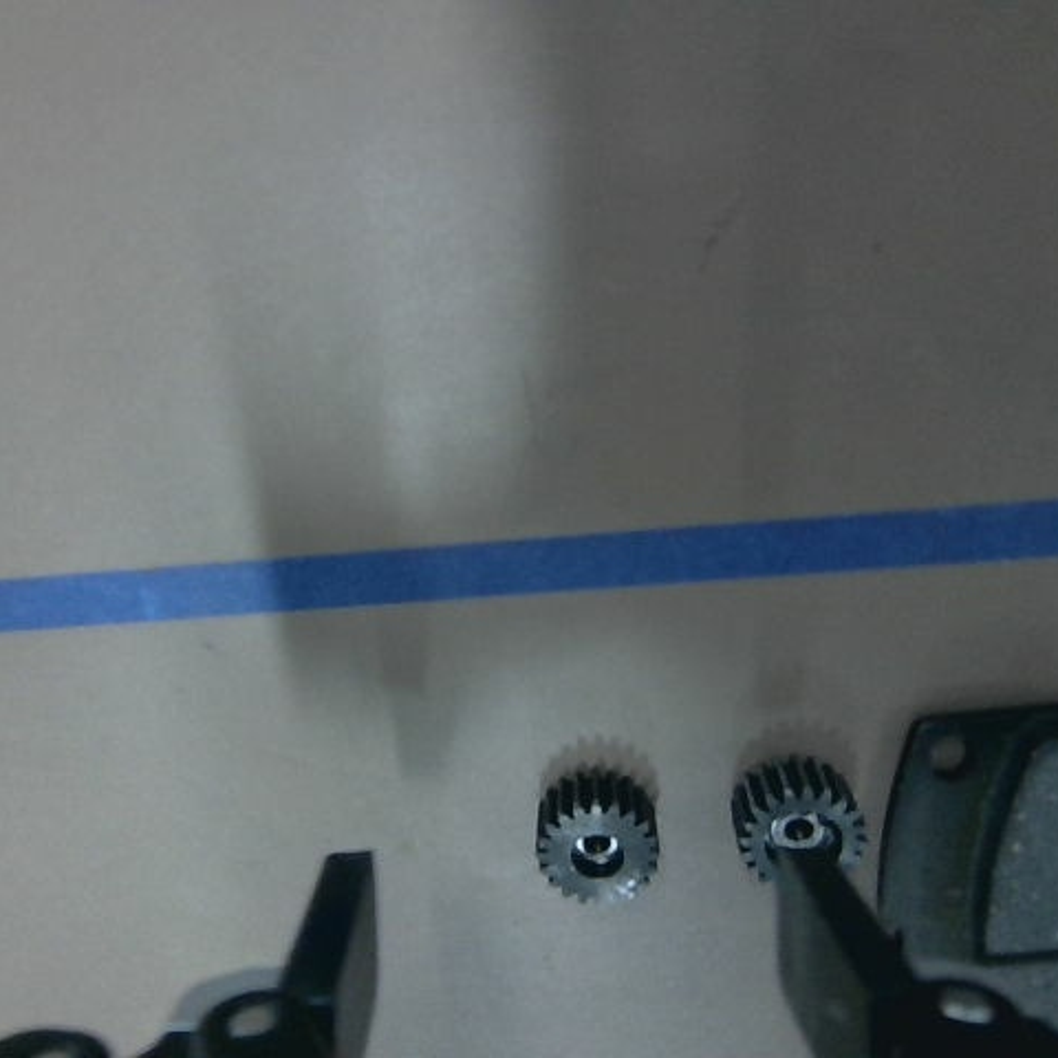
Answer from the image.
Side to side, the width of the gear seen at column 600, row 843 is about 0.8 in.
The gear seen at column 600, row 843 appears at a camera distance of 7.2 in.
